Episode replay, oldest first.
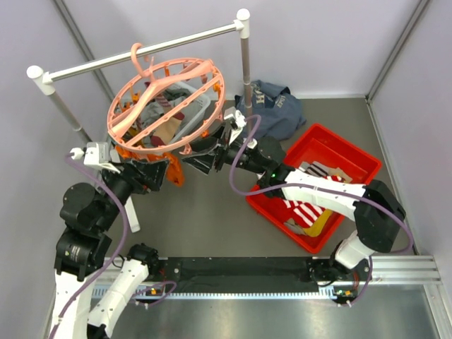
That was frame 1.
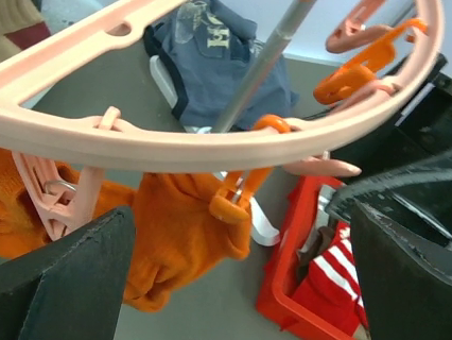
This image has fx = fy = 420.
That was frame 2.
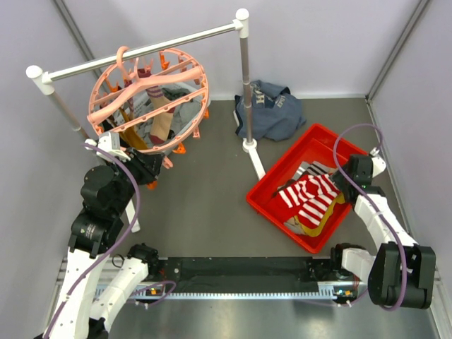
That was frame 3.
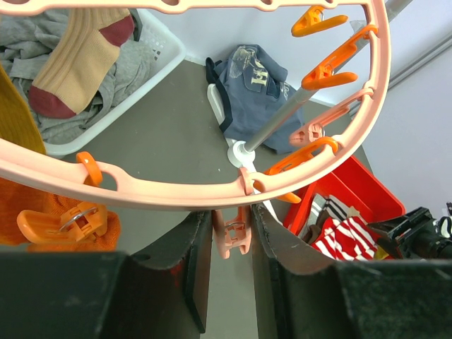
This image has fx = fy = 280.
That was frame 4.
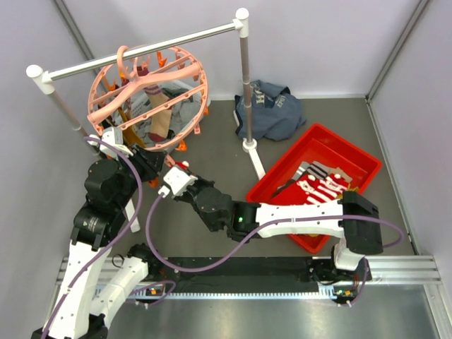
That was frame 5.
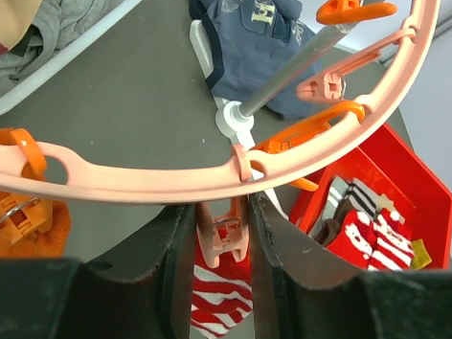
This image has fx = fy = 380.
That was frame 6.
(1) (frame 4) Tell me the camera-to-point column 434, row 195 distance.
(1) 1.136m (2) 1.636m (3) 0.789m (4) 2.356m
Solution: 3
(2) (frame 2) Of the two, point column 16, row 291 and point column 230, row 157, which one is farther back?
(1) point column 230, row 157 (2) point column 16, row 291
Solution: 1
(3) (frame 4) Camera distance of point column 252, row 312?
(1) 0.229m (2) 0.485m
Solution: 2
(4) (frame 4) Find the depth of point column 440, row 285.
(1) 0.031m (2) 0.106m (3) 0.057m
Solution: 1
